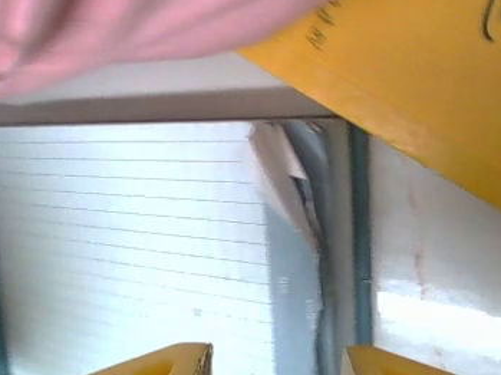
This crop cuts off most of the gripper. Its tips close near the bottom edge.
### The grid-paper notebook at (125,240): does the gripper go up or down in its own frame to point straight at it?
Move down.

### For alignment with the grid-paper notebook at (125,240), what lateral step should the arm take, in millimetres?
Should be 46 millimetres left.

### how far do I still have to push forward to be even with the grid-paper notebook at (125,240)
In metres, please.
0.08 metres in the pointing direction.

